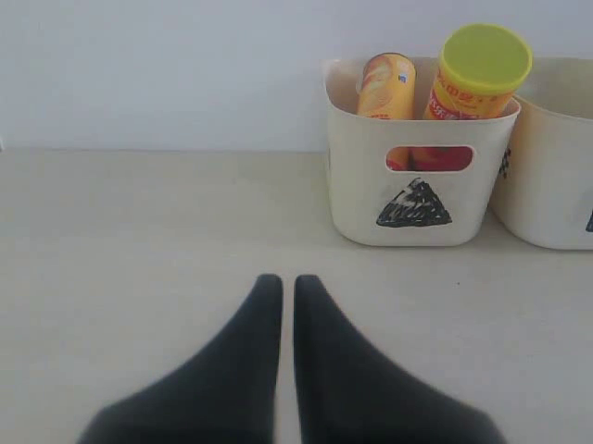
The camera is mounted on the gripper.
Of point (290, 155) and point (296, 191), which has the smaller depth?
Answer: point (296, 191)
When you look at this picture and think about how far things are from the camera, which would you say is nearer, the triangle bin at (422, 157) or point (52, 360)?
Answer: point (52, 360)
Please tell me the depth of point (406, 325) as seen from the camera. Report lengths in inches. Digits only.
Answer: 15.2
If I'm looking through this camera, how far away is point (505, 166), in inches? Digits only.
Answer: 19.1
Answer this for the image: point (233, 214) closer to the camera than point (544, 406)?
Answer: no
